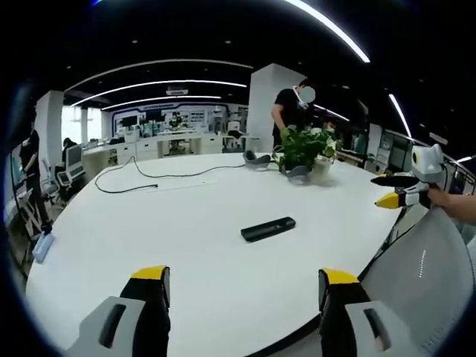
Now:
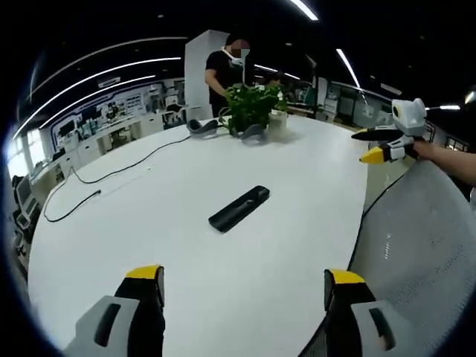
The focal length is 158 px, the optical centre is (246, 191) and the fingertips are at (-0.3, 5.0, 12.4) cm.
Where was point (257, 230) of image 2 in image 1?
[276, 248]
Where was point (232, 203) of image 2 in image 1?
[263, 224]
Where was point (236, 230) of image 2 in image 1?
[261, 245]
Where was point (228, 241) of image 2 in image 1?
[251, 252]
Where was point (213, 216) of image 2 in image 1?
[244, 229]
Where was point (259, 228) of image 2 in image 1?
[278, 247]
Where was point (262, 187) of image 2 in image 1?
[291, 218]
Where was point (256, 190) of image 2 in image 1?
[285, 219]
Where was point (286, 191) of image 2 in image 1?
[312, 226]
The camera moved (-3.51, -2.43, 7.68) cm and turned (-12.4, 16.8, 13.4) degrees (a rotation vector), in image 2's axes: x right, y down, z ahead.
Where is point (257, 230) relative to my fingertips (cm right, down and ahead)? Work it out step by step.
Same point in image 1: (276, 248)
Lens distortion: too large to triangulate
Depth ≈ 27.4 cm
Right of the camera = (x - centre x) * depth / focal length = (257 - 246) * 27.4 / 158 = 1.9 cm
Down from the camera = (y - centre y) * depth / focal length = (230 - 191) * 27.4 / 158 = 6.8 cm
From the fingertips = (right, down, depth) - fingertips = (1.9, 6.8, 27.4) - (-0.3, 5.0, 12.4) = (2.2, 1.8, 15.0) cm
Between the fingers? no
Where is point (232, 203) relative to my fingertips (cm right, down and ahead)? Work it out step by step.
Same point in image 1: (263, 224)
Lens distortion: too large to triangulate
Depth ≈ 31.4 cm
Right of the camera = (x - centre x) * depth / focal length = (232 - 246) * 31.4 / 158 = -2.8 cm
Down from the camera = (y - centre y) * depth / focal length = (203 - 191) * 31.4 / 158 = 2.4 cm
From the fingertips = (right, down, depth) - fingertips = (-2.8, 2.4, 31.4) - (-0.3, 5.0, 12.4) = (-2.5, -2.6, 19.0) cm
Between the fingers? no
